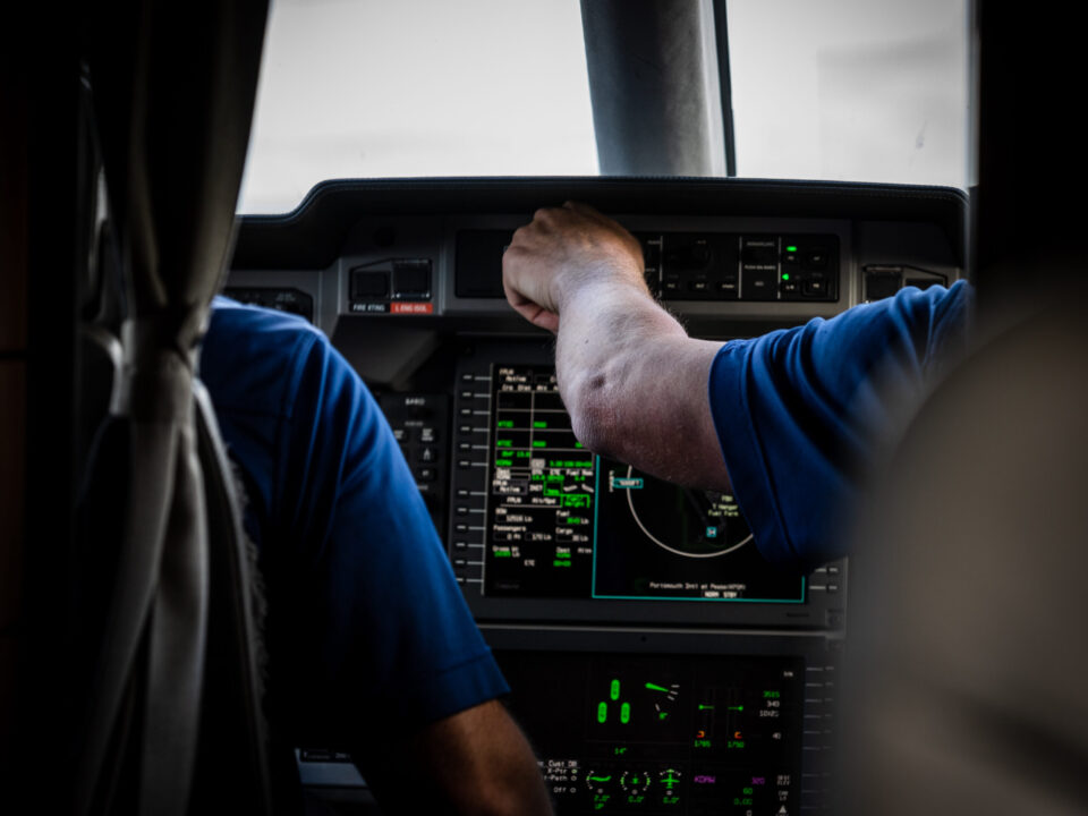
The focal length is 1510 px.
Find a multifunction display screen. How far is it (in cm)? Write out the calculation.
Position in the image: (603, 517)
Edges: (487, 451), (802, 601)
Size in the image = √((802 - 487)² + (601 - 451)²) = 349 px
Physical size ≈ 34.4 cm
Depth = focal length · physical size / size in the image = 1510 · 34.4 / 349 = 148.8 cm
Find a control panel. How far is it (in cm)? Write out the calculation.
Position in the image: (689, 264)
Edges: (458, 261), (839, 268)
Size in the image = √((839 - 458)² + (268 - 261)²) = 381 px
Physical size ≈ 36.0 cm
Depth = focal length · physical size / size in the image = 1510 · 36.0 / 381 = 142.7 cm
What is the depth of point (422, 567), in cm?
102.5
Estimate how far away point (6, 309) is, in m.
0.81
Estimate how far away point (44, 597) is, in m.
0.82
